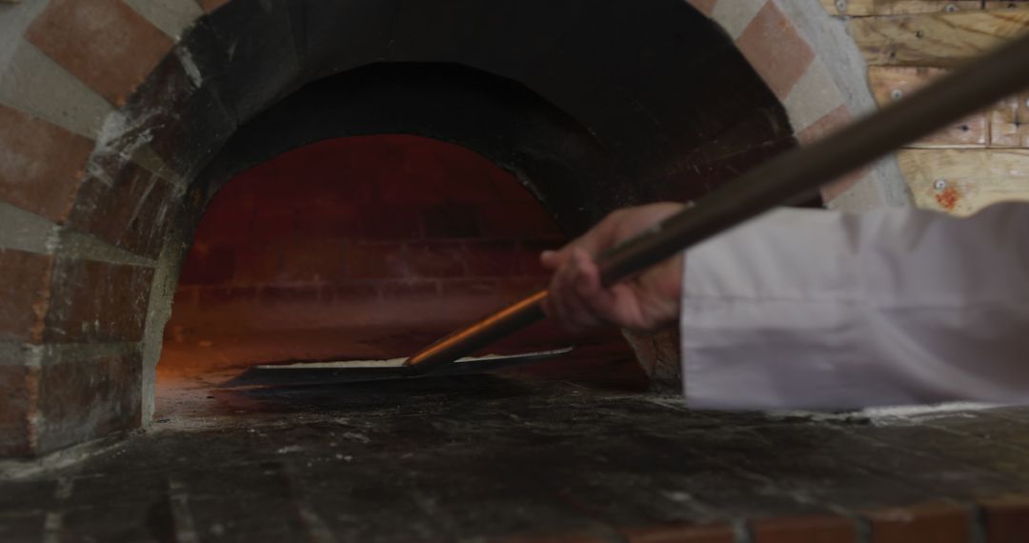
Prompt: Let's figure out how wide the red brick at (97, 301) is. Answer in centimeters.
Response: 10.0 centimeters

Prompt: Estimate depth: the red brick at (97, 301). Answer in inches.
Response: 65.4 inches

